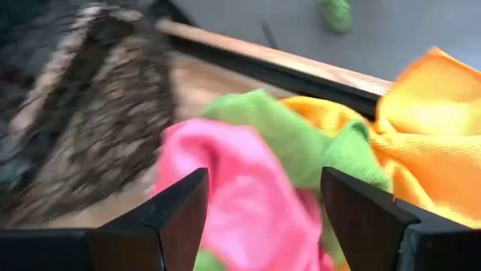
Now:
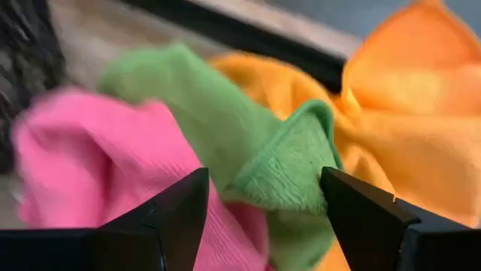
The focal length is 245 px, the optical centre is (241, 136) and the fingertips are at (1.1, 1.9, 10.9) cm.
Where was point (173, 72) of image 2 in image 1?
[254, 107]
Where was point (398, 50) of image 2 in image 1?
[421, 88]
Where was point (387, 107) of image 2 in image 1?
[415, 131]
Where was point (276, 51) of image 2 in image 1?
[328, 94]
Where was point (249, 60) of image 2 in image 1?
[307, 100]
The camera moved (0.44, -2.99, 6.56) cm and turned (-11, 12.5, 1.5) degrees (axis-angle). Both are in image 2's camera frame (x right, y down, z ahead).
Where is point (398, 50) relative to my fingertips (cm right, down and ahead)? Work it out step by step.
Match in image 1: (421, 88)
Lens distortion: small
With the camera's turn undone = (421, 88) rotated by (11, -12.5, -1.5) degrees = (354, 42)
Disparity in x = 354 - 398 = -44 px
Pixels from centre = 354 - 241 = 113 px
Depth = (focal length * move right - pixels from centre * move ahead) / disparity = (245 * 0.44 - 113 * 6.56) / (-44) = (107.8 - 741.28) / (-44) = -633.48 / (-44) = 14.4 cm
Right of the camera: about 9.4 cm
Down from the camera: about -5.1 cm
From the fingertips = (right, down, depth) - fingertips = (9.4, -5.1, 14.4) - (1.1, 1.9, 10.9) = (8.3, -7.0, 3.5) cm
Between the fingers? no
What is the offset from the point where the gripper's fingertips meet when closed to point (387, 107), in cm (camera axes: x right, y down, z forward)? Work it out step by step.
Match in image 1: (415, 131)
Lens distortion: small
With the camera's turn undone = (415, 131) rotated by (11, -12.5, -1.5) degrees = (346, 83)
Disparity in x = 346 - 387 = -41 px
Pixels from centre = 346 - 241 = 105 px
Depth = (focal length * move right - pixels from centre * move ahead) / disparity = (245 * 0.44 - 105 * 6.56) / (-41) = (107.8 - 688.8) / (-41) = -581 / (-41) = 14.2 cm
Right of the camera = (x - centre x) * depth / focal length = (387 - 241) * 14.2 / 245 = 8.5 cm
Down from the camera = (y - centre y) * depth / focal length = (107 - 136) * 14.2 / 245 = -1.7 cm
From the fingertips = (right, down, depth) - fingertips = (8.5, -1.7, 14.2) - (1.1, 1.9, 10.9) = (7.4, -3.6, 3.3) cm
Between the fingers? no
